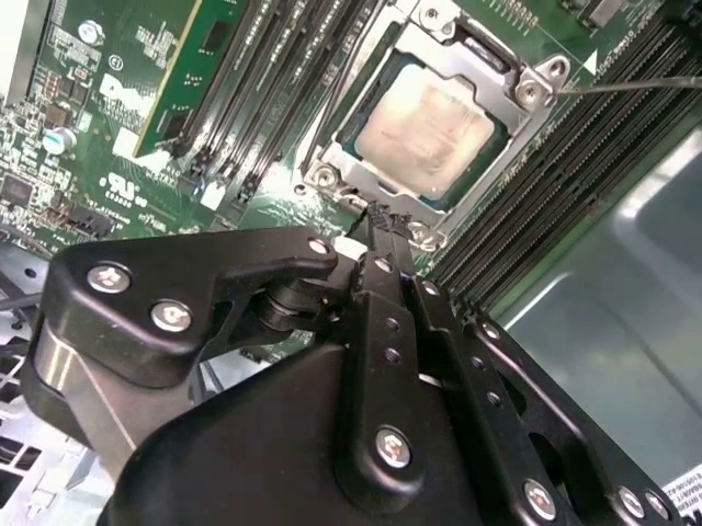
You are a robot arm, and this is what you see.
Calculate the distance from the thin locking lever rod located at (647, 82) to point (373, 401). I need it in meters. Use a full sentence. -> From the thin locking lever rod located at (647, 82) to point (373, 401) it is 0.124 meters.
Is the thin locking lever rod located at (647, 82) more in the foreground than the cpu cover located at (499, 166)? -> yes
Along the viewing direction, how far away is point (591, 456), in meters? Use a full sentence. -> In this image, the depth of point (591, 456) is roughly 0.087 meters.
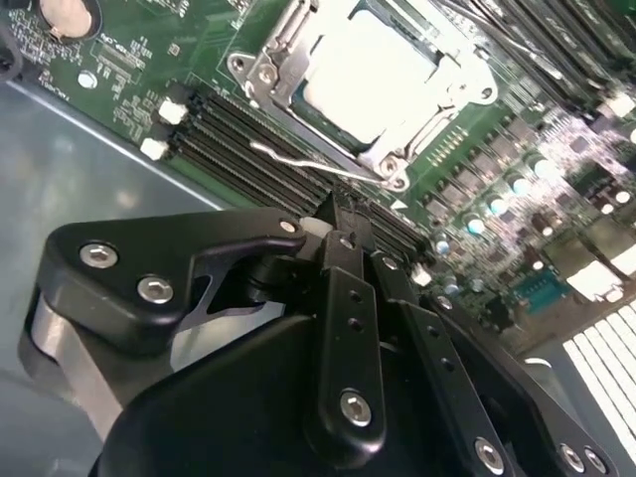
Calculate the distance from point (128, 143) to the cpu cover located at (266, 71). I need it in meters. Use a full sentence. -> From point (128, 143) to the cpu cover located at (266, 71) it is 0.079 meters.
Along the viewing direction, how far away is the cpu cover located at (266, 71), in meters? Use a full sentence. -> In this image, the depth of the cpu cover located at (266, 71) is roughly 0.166 meters.
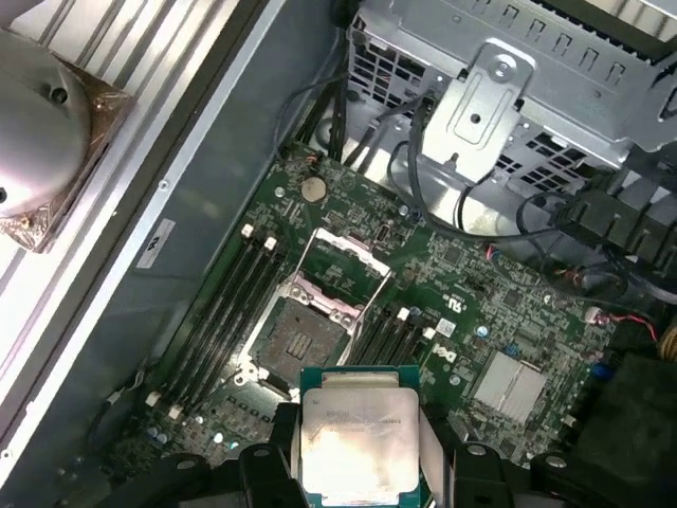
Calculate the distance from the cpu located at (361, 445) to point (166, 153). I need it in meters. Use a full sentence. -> From the cpu located at (361, 445) to point (166, 153) it is 0.149 meters.
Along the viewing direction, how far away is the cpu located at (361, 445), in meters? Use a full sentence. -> In this image, the depth of the cpu located at (361, 445) is roughly 0.152 meters.
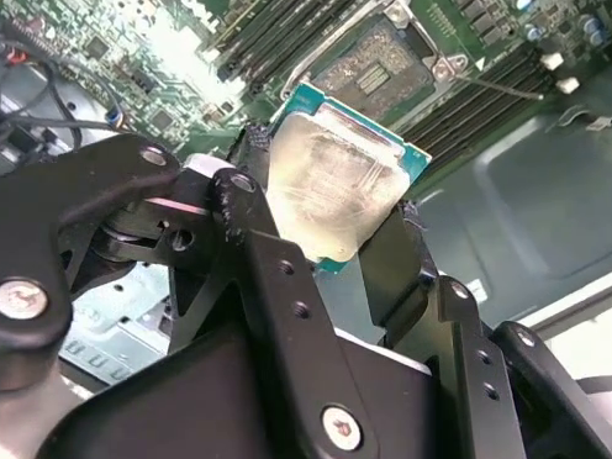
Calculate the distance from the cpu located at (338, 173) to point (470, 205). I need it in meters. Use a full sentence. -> From the cpu located at (338, 173) to point (470, 205) it is 0.197 meters.
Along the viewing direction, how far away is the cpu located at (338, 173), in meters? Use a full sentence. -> In this image, the depth of the cpu located at (338, 173) is roughly 0.142 meters.
